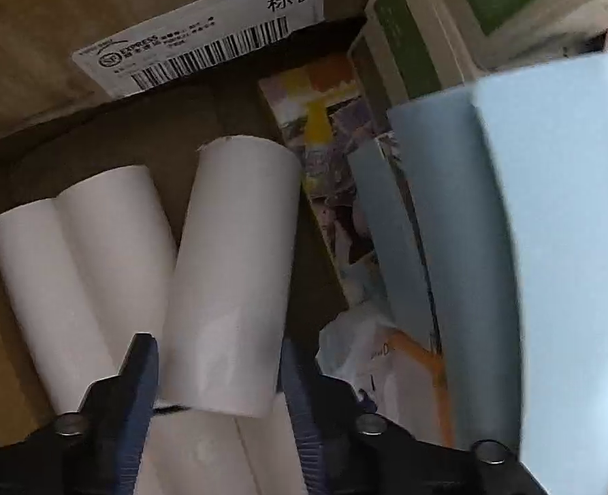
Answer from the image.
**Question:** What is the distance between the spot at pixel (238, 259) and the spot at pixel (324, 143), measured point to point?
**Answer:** Looks like 6.5cm.

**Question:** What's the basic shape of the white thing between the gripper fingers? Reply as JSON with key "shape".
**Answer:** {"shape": "cylinder"}

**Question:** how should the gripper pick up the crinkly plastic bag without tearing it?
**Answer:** Pinch gently, lift slowly

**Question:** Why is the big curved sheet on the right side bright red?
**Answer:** It isn't red, it's light blue.

